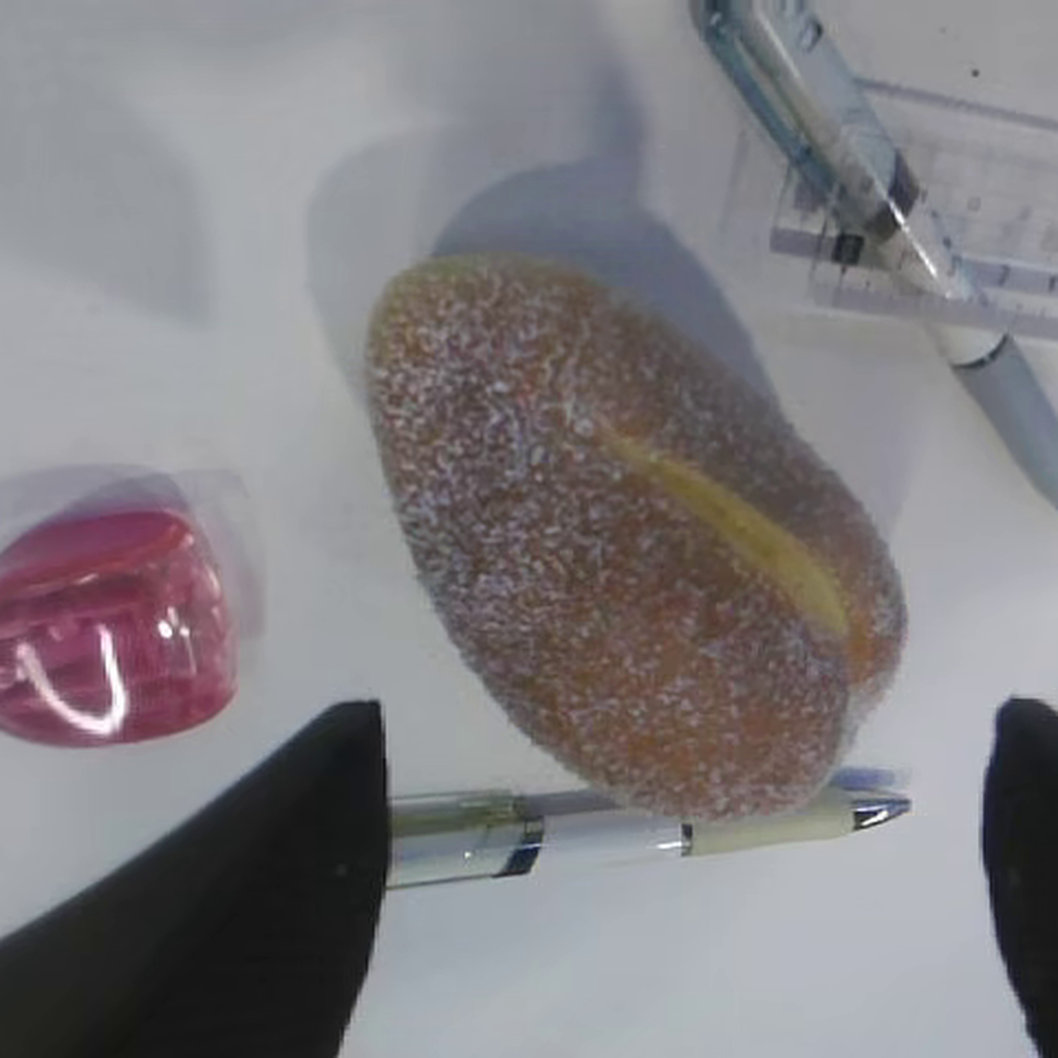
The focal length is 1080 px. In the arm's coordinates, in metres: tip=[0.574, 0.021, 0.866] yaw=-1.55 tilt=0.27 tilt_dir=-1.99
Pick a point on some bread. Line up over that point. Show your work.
Bread: pixel (651, 571)
Where the gripper would land: (639, 644)
Offset right in the picture: about 0.002 m
Offset up in the picture: about 0.009 m
Picture right, in the arm's axes = (cos(yaw), sin(yaw)) = (cos(-1.55), sin(-1.55)) = (0.021, -1.000)
Picture up, in the arm's axes = (-sin(yaw), cos(yaw)) = (1.000, 0.021)
Move = offset right * picture right + offset up * picture up = 0.002 * (0.021, -1.000) + 0.009 * (1.000, 0.021) = (0.009, -0.002) m
Target = tip + move = (0.574, 0.021) + (0.009, -0.002) = (0.583, 0.019) m
Length of the move = sqrt(0.009^2 + (-0.002)^2) = 0.009 m
Lined up already (within 0.02 m)? 0.009 < 0.02, so yes
